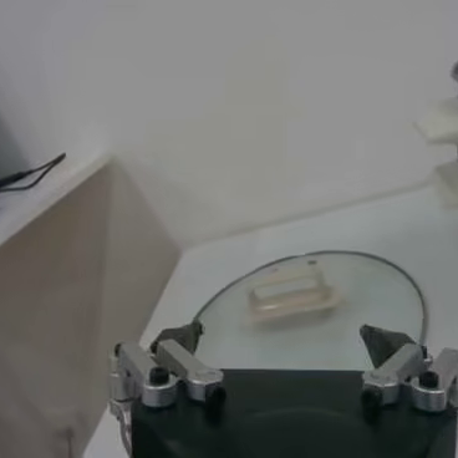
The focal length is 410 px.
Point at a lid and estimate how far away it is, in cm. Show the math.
Location: (283, 320)
Edge pixels: (202, 310), (425, 310)
Size in pixels = 425 - 202 = 223 px
Actual size ~ 27.8 cm
Depth = focal length * actual size / size in pixels = 410 * 27.8 / 223 = 51.1 cm
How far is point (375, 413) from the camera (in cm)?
13.9
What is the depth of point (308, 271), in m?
0.452
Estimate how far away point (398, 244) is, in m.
0.543
